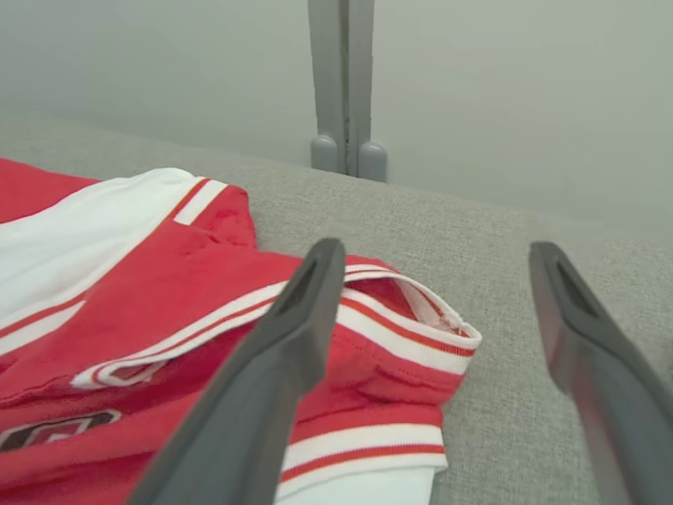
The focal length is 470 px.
Q1. Which has the larger distance to the camera, the garment @ <1, 332> or the spot at <364, 180>?
A1. the spot at <364, 180>

Q2. dist the garment @ <1, 332> to the spot at <668, 20>, in inches?
A2. about 23.3 inches

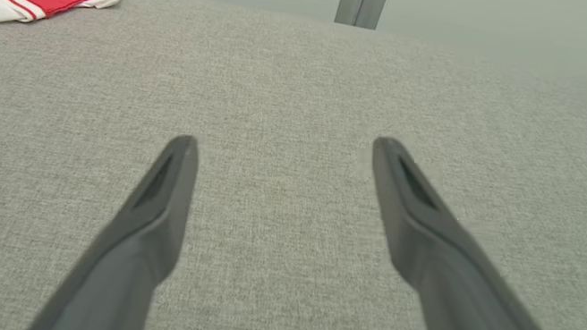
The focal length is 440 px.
Q3. Which has the larger distance to the camera, the spot at <512, 176> or the spot at <532, 265>?
A3. the spot at <512, 176>

Q4. dist the spot at <560, 279> to the spot at <278, 181>, in inches?
A4. about 5.9 inches

